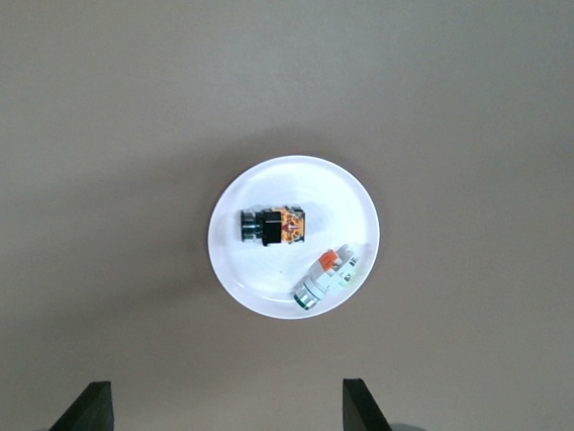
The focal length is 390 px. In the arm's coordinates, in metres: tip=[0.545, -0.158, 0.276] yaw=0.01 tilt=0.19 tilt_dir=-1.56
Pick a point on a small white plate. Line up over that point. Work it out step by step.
Small white plate: pixel (261, 275)
Going straight down, the gripper lands at: (239, 228)
Error right in the image ~ 0.022 m
Error up in the image ~ -0.063 m
Image right, in the arm's axes = (cos(yaw), sin(yaw)) = (cos(0.01), sin(0.01)) = (1.000, 0.010)
Image up, in the arm's axes = (-sin(yaw), cos(yaw)) = (-0.010, 1.000)
Move = error right * image right + error up * image up = 0.022 * (1.000, 0.010) + (-0.063) * (-0.010, 1.000) = (0.023, -0.063) m
Goal = tip + move = (0.545, -0.158) + (0.023, -0.063) = (0.568, -0.221) m
Distance to move = sqrt(0.023**2 + (-0.063)**2) = 0.067 m
Lined up before the move (within 0.02 m)? 0.067 >= 0.02, so no
